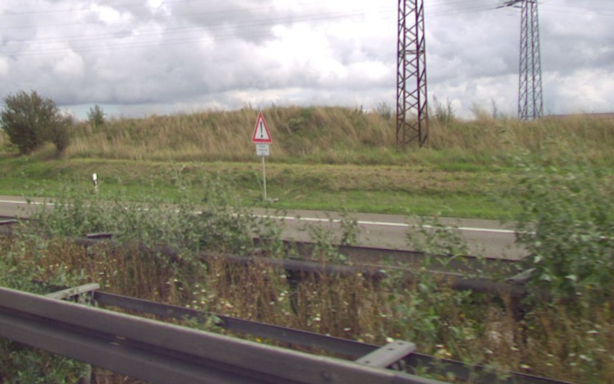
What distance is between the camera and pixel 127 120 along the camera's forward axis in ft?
136

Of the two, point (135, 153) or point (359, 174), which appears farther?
point (135, 153)

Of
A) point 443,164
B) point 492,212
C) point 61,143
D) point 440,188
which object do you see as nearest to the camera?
point 492,212

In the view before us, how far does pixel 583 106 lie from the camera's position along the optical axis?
27136mm

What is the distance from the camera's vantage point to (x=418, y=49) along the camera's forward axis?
26.9 meters

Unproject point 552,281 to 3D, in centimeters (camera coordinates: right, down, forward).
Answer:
(135, 48, 394)

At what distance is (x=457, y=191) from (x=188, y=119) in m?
21.7

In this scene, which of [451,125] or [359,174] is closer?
[359,174]

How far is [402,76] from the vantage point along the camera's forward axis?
86.0ft

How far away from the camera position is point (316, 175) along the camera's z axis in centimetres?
2269

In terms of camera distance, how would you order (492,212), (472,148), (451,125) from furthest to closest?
(451,125) → (472,148) → (492,212)

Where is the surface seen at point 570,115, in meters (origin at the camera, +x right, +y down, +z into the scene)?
(10.96, -3.17, 29.57)

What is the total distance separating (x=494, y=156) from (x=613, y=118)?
215 inches

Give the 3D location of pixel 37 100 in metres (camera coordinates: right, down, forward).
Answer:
(-14.90, -4.92, 34.74)

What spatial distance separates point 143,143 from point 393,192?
65.0ft

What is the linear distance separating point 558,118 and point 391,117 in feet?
26.2

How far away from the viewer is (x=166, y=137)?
118ft

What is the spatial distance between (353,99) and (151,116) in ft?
43.9

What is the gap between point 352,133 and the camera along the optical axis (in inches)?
1220

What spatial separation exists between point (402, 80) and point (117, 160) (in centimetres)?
1413

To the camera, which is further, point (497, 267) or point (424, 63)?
point (424, 63)

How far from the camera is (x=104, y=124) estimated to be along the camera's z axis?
42.7 metres

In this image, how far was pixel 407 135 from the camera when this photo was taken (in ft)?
94.8
